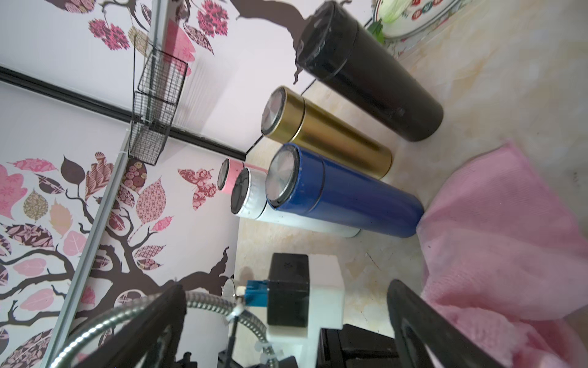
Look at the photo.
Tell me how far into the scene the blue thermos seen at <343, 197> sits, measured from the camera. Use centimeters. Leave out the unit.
20.5

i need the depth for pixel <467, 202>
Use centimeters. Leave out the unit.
25.3

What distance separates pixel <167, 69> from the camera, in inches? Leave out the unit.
24.5

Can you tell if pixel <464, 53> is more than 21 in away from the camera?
no

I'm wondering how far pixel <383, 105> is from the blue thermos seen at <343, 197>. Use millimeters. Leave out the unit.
127

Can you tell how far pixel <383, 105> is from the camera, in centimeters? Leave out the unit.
25.2

